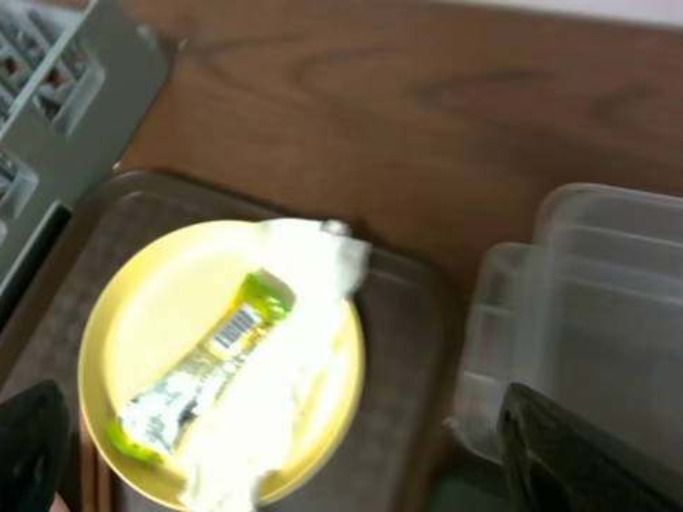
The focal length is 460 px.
Operator: Quick one: fingertip distance to the yellow plate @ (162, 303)?
Robot: 0.252 metres
Operator: Would moving the gripper 0.066 metres in its pointing direction leave it still before the white napkin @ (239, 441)?
Robot: yes
Operator: For the gripper to line up with the white napkin, what vertical move in the gripper's frame is needed?
Robot: down by 0.149 metres
Operator: left shift needed to align gripper with the white napkin?
Robot: yes
